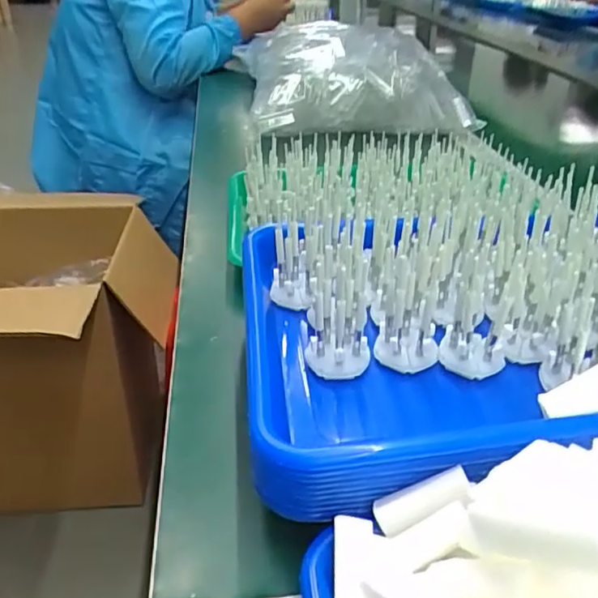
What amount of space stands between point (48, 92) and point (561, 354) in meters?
1.438

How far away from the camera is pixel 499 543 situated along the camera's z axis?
20.5 cm

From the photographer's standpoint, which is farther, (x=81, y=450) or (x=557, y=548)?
(x=81, y=450)

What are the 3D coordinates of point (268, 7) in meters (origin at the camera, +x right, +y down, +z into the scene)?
(-0.077, -0.740, 1.528)

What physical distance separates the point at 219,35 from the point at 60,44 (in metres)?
0.374

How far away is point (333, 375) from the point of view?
355 mm

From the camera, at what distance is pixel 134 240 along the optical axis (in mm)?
1299

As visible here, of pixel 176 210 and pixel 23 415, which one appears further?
pixel 176 210

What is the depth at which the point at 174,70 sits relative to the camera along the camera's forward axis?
1454mm

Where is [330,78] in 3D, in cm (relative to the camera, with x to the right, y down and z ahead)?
(4.7, -33.0, 89.8)

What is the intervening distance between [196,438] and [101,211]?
93.8 cm

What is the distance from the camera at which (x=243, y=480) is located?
453 mm

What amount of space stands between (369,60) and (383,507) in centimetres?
82.0

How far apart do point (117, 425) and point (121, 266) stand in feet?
1.243

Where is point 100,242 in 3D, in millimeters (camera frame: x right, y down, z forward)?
(-429, -122, 1302)

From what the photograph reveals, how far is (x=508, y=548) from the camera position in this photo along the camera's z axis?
20.4 cm

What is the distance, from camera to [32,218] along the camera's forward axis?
4.335ft

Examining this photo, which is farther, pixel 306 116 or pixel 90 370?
pixel 90 370

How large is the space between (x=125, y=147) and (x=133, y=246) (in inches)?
9.56

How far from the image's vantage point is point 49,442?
117.0 cm

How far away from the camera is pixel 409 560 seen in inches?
10.23

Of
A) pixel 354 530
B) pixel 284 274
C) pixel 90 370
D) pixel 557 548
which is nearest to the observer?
pixel 557 548

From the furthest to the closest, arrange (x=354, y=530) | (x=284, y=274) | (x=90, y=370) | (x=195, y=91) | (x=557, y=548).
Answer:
(x=195, y=91), (x=90, y=370), (x=284, y=274), (x=354, y=530), (x=557, y=548)
